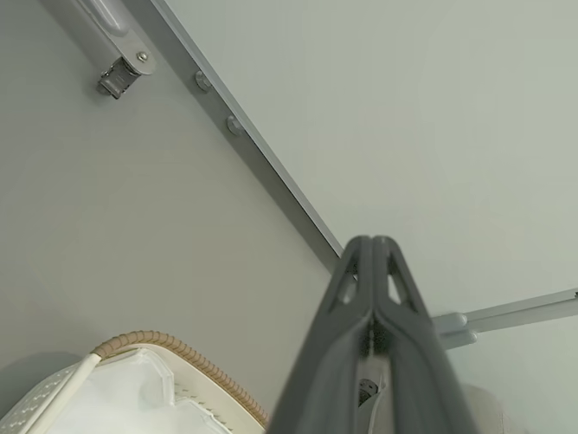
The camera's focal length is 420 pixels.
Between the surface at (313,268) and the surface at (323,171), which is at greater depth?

the surface at (313,268)

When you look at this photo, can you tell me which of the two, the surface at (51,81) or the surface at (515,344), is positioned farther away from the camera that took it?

the surface at (515,344)

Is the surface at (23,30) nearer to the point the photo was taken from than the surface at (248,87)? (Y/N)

Y

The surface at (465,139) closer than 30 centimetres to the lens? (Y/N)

N

